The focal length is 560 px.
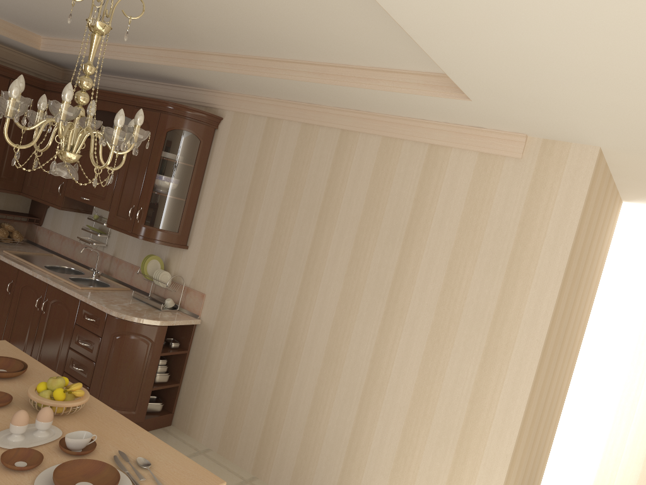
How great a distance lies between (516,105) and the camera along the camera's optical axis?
2475 mm

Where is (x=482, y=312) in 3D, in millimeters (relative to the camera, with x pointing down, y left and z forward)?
(385, -872, 3062)

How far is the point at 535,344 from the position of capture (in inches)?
114

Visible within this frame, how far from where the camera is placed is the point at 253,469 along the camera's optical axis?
3.76 meters

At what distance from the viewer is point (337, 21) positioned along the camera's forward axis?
2.32m

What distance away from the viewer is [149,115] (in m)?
4.15

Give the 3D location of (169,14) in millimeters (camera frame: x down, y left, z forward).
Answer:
(-1165, 787, 2867)

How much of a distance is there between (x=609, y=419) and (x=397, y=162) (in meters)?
3.26

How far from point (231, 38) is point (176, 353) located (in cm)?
222

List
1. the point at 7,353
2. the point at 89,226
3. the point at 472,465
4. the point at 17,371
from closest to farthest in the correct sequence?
1. the point at 17,371
2. the point at 7,353
3. the point at 472,465
4. the point at 89,226

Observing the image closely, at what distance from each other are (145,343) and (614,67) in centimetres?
316

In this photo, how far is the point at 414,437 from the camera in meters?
3.20

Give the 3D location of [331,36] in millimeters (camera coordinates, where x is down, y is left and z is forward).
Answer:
(-930, -38, 2525)

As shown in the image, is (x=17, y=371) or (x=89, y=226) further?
(x=89, y=226)

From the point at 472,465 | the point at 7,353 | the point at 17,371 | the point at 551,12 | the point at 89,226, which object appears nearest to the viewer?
the point at 551,12

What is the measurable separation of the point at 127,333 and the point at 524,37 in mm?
3042

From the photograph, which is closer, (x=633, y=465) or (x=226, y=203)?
(x=226, y=203)

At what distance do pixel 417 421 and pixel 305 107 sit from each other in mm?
2121

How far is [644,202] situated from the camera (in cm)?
417

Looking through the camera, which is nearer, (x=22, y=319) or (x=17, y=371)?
(x=17, y=371)

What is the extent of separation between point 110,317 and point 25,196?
74.0 inches

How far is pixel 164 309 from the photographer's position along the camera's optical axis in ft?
13.5

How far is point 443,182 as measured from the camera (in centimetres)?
324
